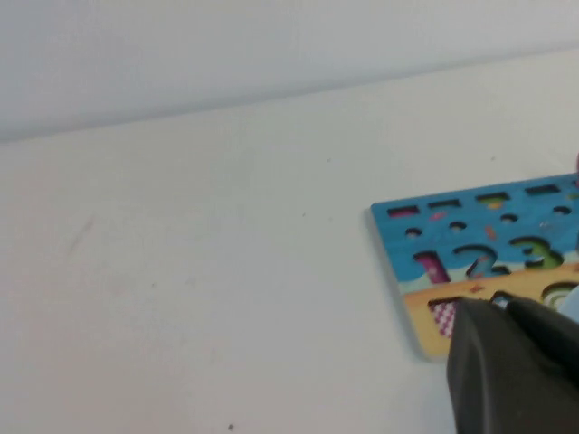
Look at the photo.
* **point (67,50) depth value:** 63 centimetres
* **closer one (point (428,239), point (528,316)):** Point (528,316)
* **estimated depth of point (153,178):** 58 centimetres
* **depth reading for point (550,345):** 9 centimetres
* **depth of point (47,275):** 45 centimetres
